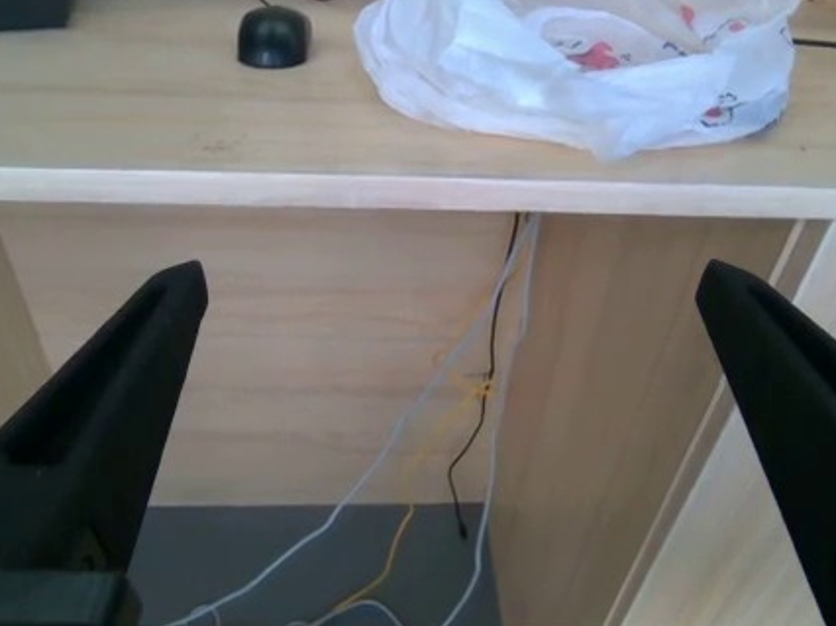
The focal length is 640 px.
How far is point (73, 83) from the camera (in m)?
0.406
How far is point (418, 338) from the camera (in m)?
0.954
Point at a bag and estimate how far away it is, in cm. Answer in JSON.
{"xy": [603, 48], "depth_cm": 47.5}
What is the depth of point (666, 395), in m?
0.505
